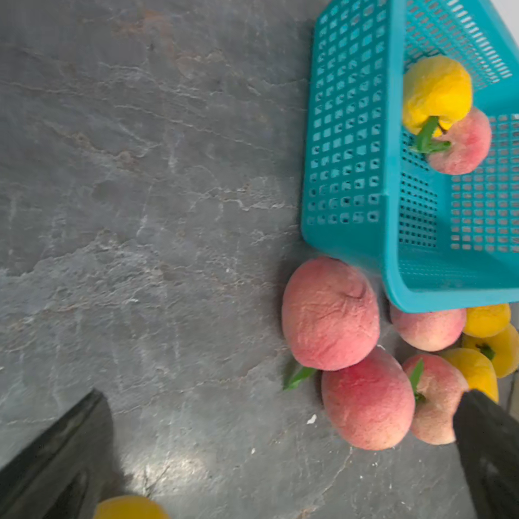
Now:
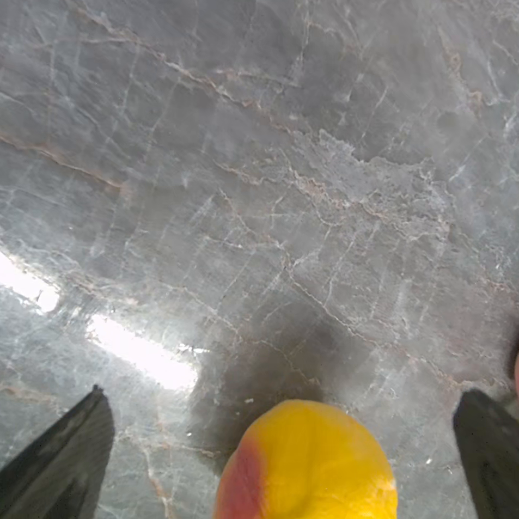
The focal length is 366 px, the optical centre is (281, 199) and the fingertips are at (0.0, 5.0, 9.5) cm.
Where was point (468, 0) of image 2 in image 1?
[64, 84]
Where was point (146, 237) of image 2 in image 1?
out of view
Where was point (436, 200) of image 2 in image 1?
[133, 258]
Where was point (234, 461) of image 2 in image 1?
out of view
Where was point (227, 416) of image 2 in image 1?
out of view
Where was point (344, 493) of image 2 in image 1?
out of view
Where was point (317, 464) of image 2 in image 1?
out of view
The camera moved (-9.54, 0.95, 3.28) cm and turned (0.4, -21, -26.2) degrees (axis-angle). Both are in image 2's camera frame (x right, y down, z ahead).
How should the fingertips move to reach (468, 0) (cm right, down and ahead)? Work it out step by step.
Same point in image 1: (64, 84)
Lens distortion: small
With the camera's turn undone = (64, 84) rotated by (-0.4, 21, 26.2) degrees = (277, 52)
Parallax in x = 277 - 468 = -191 px
Pixels from centre = 277 - 281 = -4 px
Depth = (focal length · move right - pixels from centre · move ahead) / parallax = (366 · (-9.54) - (-4) · 3.28) / (-191) = (-3491.64 - (-13.12)) / (-191) = -3478.52 / (-191) = 18.2 cm
Right of the camera ≈ 9.3 cm
Down from the camera ≈ -9.3 cm
Offset = (right, down, depth) - fingertips = (9.3, -9.3, 18.2) - (0.0, 5.0, 9.5) = (9.3, -14.3, 8.7) cm
If I closed now, would that point be between the fingertips? no
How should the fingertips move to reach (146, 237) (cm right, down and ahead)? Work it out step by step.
Same point in image 1: out of view, so can't triangulate
Depth by eye ≈ 14.7 cm
Right of the camera = (x - centre x) · depth / focal length = (146 - 281) · 14.7 / 366 = -5.4 cm
Down from the camera = (y - centre y) · depth / focal length = (237 - 199) · 14.7 / 366 = 1.5 cm
Offset = (right, down, depth) - fingertips = (-5.4, 1.5, 14.7) - (0.0, 5.0, 9.5) = (-5.4, -3.5, 5.2) cm
If I closed now, would that point be between the fingertips? no
